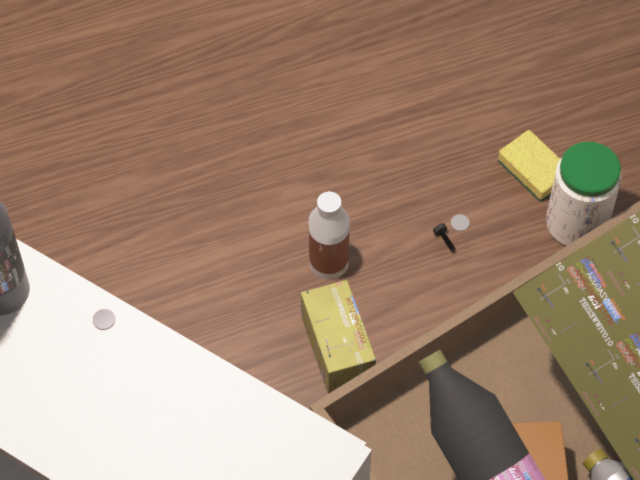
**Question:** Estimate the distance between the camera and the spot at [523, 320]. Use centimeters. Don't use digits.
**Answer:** Two hundred twenty-nine centimetres.

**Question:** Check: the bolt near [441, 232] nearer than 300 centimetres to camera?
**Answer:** Yes.

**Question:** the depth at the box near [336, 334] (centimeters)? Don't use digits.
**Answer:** Two hundred twenty centimetres.

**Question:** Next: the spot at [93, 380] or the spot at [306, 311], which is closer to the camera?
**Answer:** The spot at [93, 380].

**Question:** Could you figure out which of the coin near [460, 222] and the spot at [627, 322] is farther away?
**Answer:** The coin near [460, 222].

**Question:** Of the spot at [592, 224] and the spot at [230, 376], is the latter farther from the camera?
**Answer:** No.

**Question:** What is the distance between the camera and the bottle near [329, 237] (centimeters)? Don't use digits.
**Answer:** Two hundred twenty-three centimetres.

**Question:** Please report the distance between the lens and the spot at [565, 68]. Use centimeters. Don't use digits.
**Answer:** Two hundred forty-nine centimetres.

